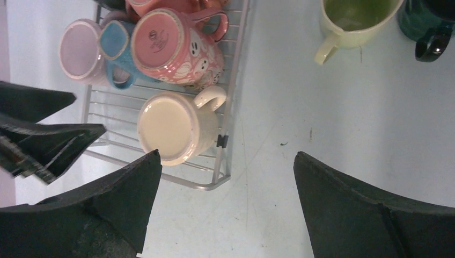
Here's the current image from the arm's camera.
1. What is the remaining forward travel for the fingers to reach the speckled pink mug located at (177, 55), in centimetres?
15.4 centimetres
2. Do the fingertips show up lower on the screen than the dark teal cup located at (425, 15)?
Yes
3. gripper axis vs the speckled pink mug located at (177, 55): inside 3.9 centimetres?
No
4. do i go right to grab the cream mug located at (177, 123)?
No
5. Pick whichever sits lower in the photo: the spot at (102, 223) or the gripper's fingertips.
The spot at (102, 223)
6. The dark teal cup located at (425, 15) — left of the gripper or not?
No
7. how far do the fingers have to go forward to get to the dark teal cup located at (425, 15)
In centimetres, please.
18.2 centimetres
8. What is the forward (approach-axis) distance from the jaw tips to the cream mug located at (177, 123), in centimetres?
12.1 centimetres
